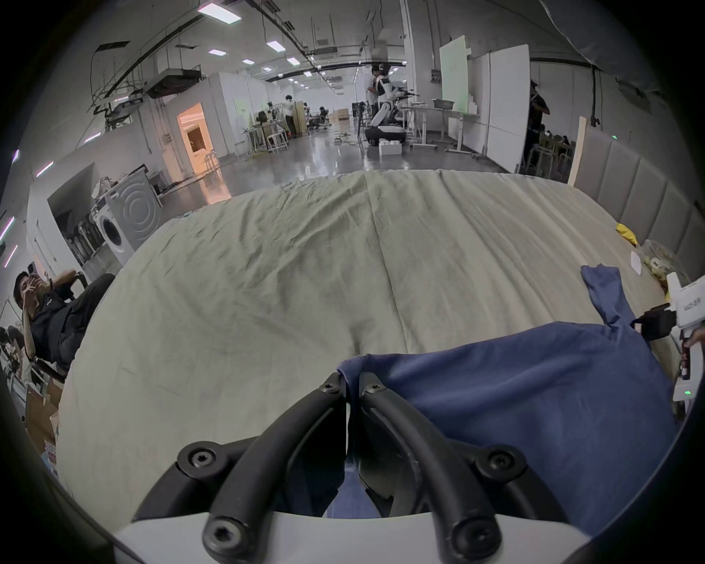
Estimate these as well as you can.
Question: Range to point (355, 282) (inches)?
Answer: I'd estimate 10.8 in.

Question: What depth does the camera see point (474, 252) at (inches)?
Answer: About 11.6 in.

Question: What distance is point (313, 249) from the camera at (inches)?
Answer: 13.3 in from the camera.

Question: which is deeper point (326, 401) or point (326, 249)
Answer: That would be point (326, 249).

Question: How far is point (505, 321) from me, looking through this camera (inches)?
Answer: About 8.1 in from the camera.

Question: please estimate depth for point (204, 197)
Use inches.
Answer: Depth: 109.9 in.

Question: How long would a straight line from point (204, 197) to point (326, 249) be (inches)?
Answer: Somewhere around 148.2 in.

